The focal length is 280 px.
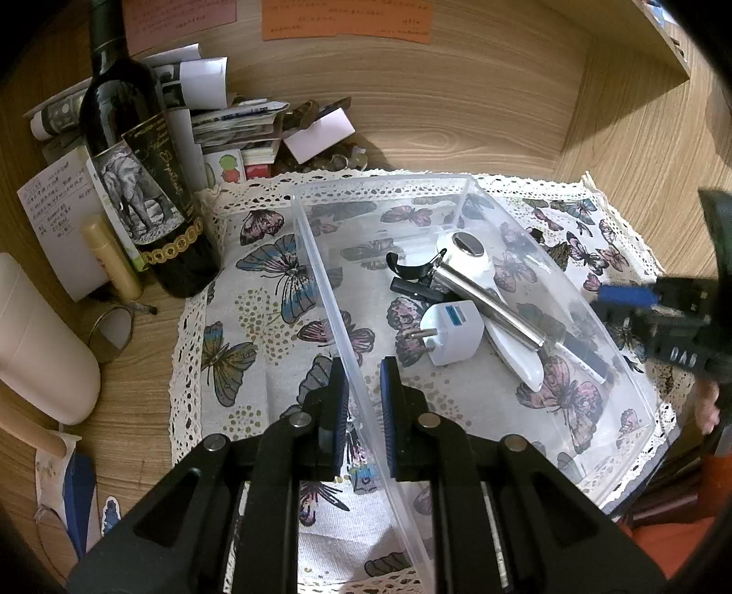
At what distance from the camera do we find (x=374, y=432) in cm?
10.1

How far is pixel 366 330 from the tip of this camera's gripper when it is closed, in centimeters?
7.7

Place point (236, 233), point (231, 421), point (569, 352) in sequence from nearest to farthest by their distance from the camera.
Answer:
point (231, 421)
point (569, 352)
point (236, 233)

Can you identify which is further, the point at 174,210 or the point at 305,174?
the point at 305,174

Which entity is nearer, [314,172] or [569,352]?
[569,352]

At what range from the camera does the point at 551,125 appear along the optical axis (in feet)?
1.193

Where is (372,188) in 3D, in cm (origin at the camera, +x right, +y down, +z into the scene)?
(0.4, -8.2, 20.7)

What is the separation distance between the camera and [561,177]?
1.409 feet

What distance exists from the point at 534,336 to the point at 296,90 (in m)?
0.366

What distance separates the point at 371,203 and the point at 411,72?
0.235m

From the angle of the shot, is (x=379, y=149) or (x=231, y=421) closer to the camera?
(x=231, y=421)

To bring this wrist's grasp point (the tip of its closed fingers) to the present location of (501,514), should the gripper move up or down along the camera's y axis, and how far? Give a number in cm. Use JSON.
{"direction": "down", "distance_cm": 2.0}

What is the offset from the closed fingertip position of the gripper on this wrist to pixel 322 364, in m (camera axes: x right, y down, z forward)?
(-0.030, 0.014, 0.057)

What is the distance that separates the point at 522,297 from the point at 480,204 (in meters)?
0.089

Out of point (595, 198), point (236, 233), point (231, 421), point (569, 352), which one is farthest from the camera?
point (595, 198)

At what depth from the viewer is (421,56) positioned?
26.6cm

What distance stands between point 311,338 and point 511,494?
0.170 metres

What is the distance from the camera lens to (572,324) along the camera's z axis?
6.17 inches

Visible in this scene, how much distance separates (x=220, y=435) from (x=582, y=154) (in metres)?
0.612

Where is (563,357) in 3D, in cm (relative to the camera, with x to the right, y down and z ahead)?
(16.9, 5.4, 19.3)

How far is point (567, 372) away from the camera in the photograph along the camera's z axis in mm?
186

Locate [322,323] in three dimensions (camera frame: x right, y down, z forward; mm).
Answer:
(-33, 22, 208)

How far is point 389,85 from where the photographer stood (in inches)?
11.58

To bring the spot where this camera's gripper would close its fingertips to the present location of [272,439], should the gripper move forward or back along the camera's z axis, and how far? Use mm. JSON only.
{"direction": "back", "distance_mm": 62}

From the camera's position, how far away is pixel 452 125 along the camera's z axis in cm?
35.6

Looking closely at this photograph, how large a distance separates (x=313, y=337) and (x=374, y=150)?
0.956ft

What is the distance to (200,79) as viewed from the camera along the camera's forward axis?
14.8 cm
